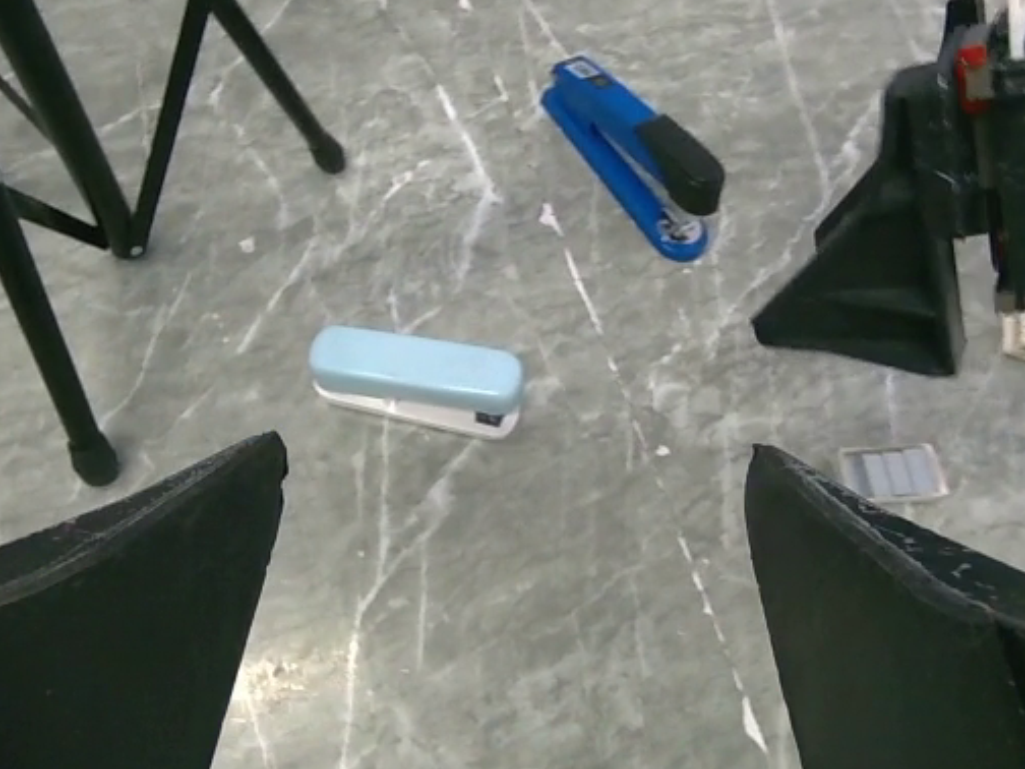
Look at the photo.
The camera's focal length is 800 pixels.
real length of the pale blue stapler at [450, 387] (meters)? Round it. Number only. Answer: 0.10
Roughly how far is the pale blue stapler at [450, 387] from the dark blue stapler at [625, 143] in the actual scene (meters)? Round it. Number only. Answer: 0.20
What's the biggest dimension of the dark blue stapler at [625, 143] (meters)? Round it. Number only. Answer: 0.14
Pick the nearer of the dark blue stapler at [625, 143] and the pale blue stapler at [450, 387]. Answer: pale blue stapler
